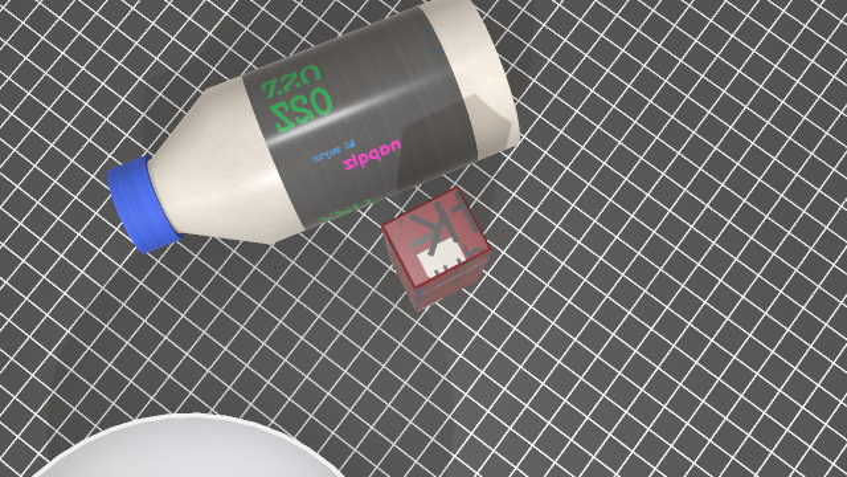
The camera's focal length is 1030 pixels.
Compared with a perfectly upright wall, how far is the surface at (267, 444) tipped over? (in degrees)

Approximately 24 degrees.

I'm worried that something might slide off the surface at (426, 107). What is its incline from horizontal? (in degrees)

Approximately 25 degrees.

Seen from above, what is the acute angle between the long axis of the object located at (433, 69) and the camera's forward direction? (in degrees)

Approximately 69 degrees.

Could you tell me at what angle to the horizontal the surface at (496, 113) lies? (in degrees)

Approximately 46 degrees.

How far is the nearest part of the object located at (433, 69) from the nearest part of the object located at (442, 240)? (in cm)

Approximately 1.5cm.

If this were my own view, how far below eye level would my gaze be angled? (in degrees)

Approximately 81 degrees.

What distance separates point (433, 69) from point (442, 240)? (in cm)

Approximately 6.3cm.

